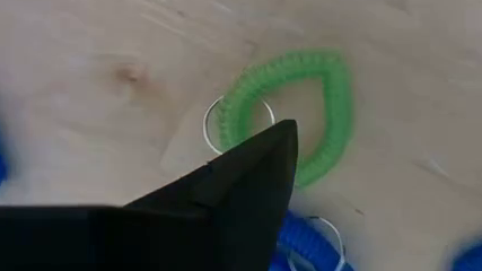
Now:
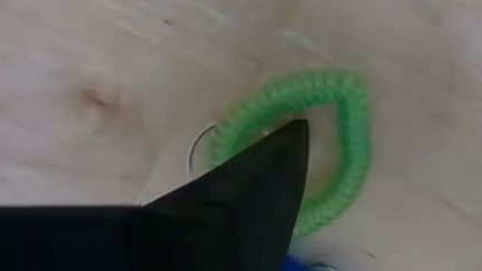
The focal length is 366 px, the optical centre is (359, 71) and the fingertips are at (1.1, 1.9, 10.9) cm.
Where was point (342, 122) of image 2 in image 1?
[326, 93]
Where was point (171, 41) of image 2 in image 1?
[185, 28]
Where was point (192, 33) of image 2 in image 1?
[201, 22]
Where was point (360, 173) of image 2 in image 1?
[343, 137]
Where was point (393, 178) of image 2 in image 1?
[372, 143]
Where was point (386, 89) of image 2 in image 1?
[363, 65]
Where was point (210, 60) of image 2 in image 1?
[217, 43]
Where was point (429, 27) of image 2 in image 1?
[397, 13]
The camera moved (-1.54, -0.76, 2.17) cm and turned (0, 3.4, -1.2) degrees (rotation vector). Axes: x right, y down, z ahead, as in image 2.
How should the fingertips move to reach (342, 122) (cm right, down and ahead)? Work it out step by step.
Match in image 1: (326, 93)
Lens distortion: small
Corrected for the turn = (326, 93) rotated by (0, -3.4, 1.2) degrees = (304, 92)
Parallax in x = 304 - 342 = -38 px
Pixels from centre = 304 - 359 = -55 px
Depth = (focal length · move right - pixels from centre · move ahead) / parallax = (366 · (-1.54) - (-55) · 2.17) / (-38) = (-563.64 - (-119.35)) / (-38) = -444.29 / (-38) = 11.7 cm
Right of the camera = (x - centre x) · depth / focal length = (342 - 359) · 11.7 / 366 = -0.5 cm
Down from the camera = (y - centre y) · depth / focal length = (122 - 71) · 11.7 / 366 = 1.6 cm
From the fingertips = (right, down, depth) - fingertips = (-0.5, 1.6, 11.7) - (1.1, 1.9, 10.9) = (-1.6, -0.3, 0.8) cm
Between the fingers? maybe
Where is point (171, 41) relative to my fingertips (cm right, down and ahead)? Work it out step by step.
Match in image 1: (185, 28)
Lens distortion: small
Corrected for the turn = (185, 28) rotated by (0, -3.4, 1.2) degrees = (159, 23)
Parallax in y = 23 - 41 = -18 px
Pixels from centre = 23 - 71 = -48 px
Depth = (focal length · move down - pixels from centre · move ahead) / parallax = (366 · (-0.76) - (-48) · 2.17) / (-18) = (-278.16 - (-104.16)) / (-18) = -174 / (-18) = 9.7 cm
Right of the camera = (x - centre x) · depth / focal length = (171 - 359) · 9.7 / 366 = -5.0 cm
Down from the camera = (y - centre y) · depth / focal length = (41 - 71) · 9.7 / 366 = -0.8 cm
From the fingertips = (right, down, depth) - fingertips = (-5.0, -0.8, 9.7) - (1.1, 1.9, 10.9) = (-6.1, -2.7, -1.2) cm
Between the fingers? no
